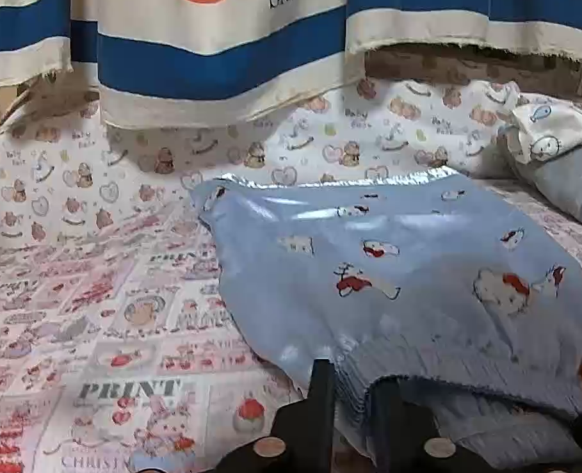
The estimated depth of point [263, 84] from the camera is 18.1in.
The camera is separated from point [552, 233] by 12.8in.
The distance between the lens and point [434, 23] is 16.7in.
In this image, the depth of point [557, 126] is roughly 15.1in.
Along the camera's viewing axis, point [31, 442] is 5.2in out.
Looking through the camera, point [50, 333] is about 9.0in away.
